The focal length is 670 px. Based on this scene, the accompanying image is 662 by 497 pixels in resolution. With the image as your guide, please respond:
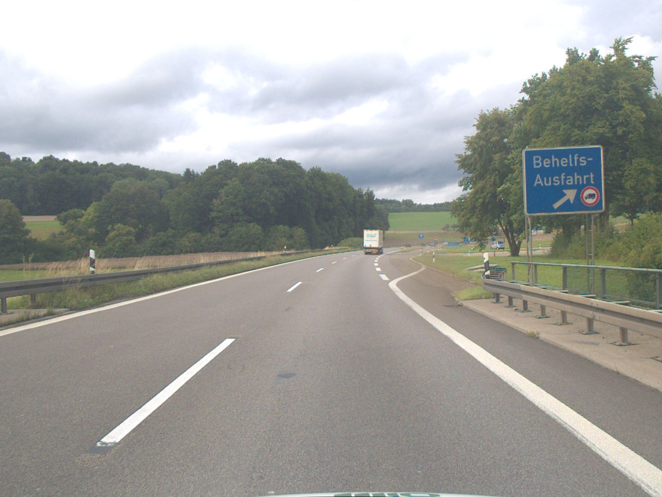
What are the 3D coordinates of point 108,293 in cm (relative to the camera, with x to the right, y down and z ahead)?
(-622, 119, 1890)

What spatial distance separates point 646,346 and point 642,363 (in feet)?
4.13

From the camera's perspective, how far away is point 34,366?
27.0 ft

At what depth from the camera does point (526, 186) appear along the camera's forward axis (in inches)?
819

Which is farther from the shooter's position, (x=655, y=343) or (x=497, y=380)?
(x=655, y=343)

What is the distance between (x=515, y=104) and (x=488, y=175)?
7489mm

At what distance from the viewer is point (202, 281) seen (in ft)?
90.4

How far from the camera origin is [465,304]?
18264 millimetres

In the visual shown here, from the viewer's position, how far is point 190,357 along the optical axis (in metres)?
9.21

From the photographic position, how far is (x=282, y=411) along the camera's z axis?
626 cm

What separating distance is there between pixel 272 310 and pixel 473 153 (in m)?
58.5

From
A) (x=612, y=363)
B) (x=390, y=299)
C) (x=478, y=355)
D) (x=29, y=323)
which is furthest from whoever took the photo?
(x=390, y=299)

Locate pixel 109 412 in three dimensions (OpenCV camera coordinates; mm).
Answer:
(-2013, 1415, 6136)

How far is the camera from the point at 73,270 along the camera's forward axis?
17684 millimetres

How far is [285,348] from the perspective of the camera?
1022 centimetres

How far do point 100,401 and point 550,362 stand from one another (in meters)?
5.67

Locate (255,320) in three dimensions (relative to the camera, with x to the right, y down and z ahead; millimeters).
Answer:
(-1569, 1421, 13867)

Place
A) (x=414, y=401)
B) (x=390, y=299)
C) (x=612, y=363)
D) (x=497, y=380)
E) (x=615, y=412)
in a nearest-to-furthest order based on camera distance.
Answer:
(x=615, y=412), (x=414, y=401), (x=497, y=380), (x=612, y=363), (x=390, y=299)

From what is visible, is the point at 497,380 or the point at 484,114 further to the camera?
the point at 484,114

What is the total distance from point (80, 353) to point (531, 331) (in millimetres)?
7476

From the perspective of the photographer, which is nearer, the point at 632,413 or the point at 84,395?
the point at 632,413

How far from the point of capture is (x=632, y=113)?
41.1 m

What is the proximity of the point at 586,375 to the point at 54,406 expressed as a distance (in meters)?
5.90
